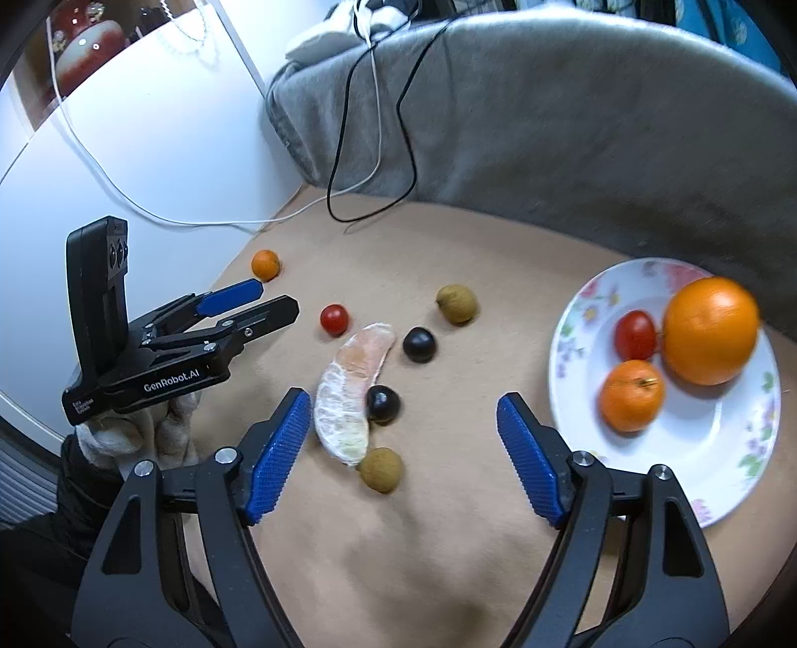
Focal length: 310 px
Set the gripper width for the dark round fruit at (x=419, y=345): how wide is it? Somewhere near 0.024 metres.
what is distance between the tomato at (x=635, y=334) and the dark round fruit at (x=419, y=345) 0.144 metres or so.
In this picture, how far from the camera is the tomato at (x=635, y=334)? 0.145 metres, roughly.
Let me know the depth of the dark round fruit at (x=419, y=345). Maybe 0.210 metres.
